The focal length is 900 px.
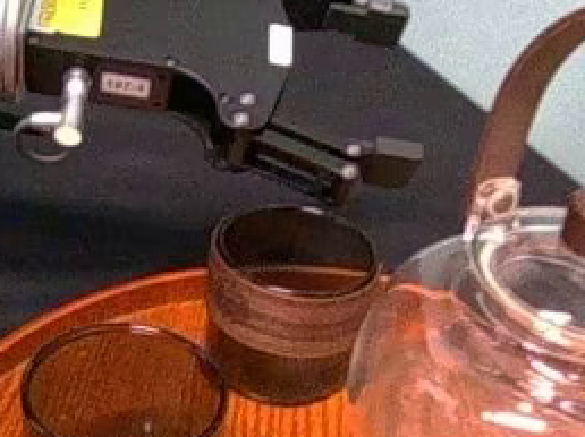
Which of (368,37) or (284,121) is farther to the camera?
(368,37)

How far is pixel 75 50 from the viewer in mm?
325

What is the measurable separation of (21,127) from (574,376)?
0.680ft

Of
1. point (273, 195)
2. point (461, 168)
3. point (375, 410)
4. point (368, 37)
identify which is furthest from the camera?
point (461, 168)

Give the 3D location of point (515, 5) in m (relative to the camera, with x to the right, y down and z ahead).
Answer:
(0.155, -0.147, 0.657)

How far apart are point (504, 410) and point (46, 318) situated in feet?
0.64

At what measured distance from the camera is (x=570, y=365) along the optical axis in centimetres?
28.3

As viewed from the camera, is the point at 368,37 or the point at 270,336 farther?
the point at 368,37

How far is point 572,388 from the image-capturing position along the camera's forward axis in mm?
280

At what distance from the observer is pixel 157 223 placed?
48.2cm

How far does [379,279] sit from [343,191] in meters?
0.05

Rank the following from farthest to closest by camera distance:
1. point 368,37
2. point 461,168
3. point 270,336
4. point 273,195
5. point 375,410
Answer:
point 461,168, point 273,195, point 368,37, point 270,336, point 375,410

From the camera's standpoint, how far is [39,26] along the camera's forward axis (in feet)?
1.08

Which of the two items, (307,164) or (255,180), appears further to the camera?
(255,180)

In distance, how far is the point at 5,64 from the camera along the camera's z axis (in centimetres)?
32.3

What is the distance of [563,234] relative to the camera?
0.30m

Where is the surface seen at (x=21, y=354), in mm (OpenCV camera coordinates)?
(-112, 56, 362)

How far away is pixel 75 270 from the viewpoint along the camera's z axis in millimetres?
434

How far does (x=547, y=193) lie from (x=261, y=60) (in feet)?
0.97

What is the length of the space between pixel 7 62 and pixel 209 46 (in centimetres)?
7.3

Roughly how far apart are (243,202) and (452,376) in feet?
0.78

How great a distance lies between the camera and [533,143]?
0.64 meters

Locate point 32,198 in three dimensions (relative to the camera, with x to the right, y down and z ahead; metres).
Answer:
(-0.141, -0.011, 0.485)
